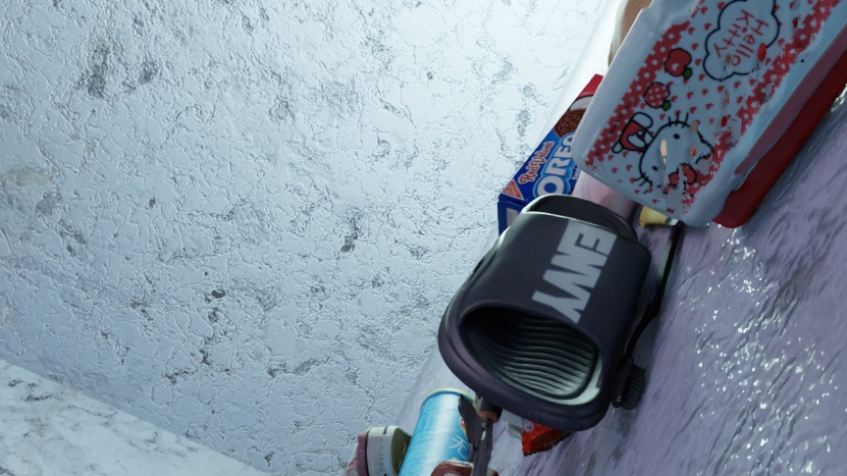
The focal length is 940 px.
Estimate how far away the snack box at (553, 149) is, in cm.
85.6
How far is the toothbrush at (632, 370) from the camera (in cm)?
55.4
